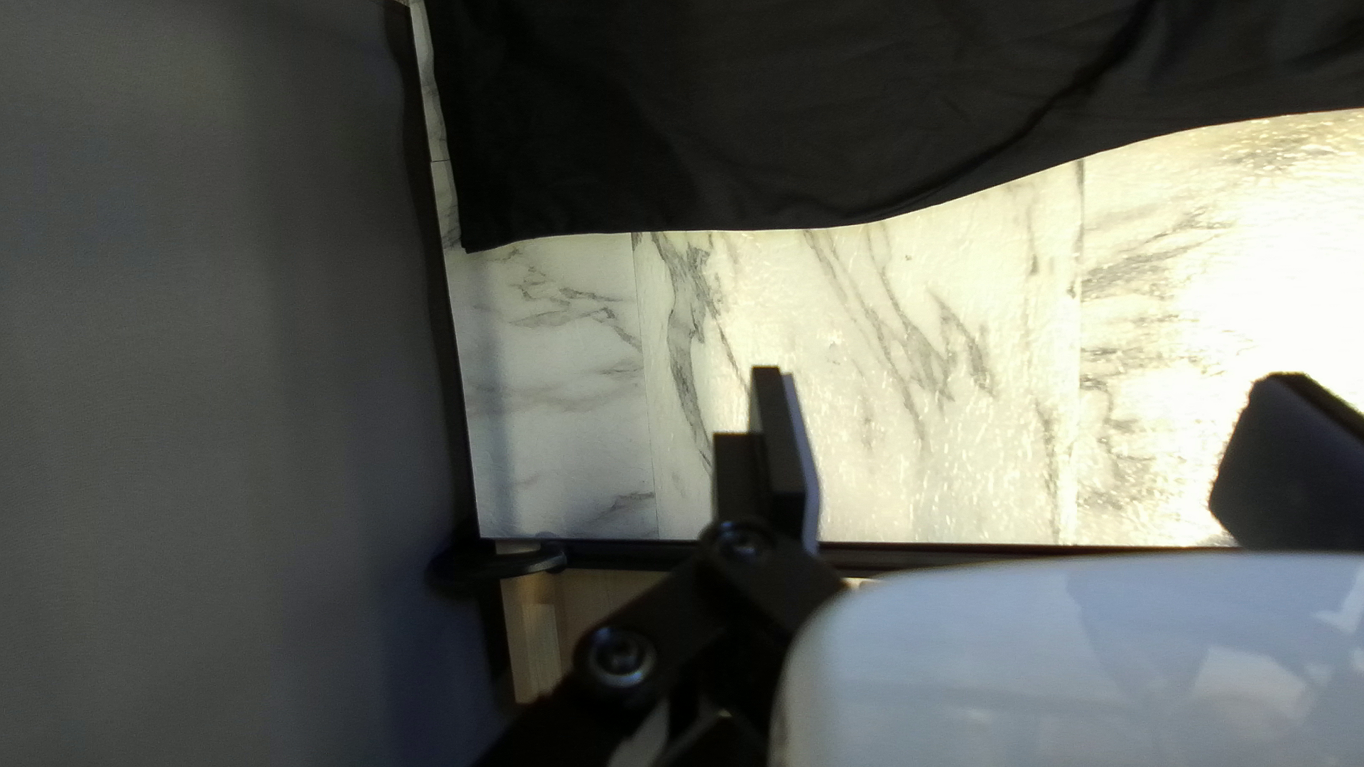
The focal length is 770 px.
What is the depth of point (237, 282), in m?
0.451
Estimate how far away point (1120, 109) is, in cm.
47.5
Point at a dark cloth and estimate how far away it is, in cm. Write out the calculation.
Pixel: (689, 113)
Edge pixels: (447, 124), (1205, 124)
Span in the image = 1205 − 447 = 758 px
Physical span ≈ 51.2 cm
Depth = focal length × physical span ÷ span in the image = 770 × 51.2 ÷ 758 = 52.0 cm
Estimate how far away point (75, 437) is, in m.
0.363
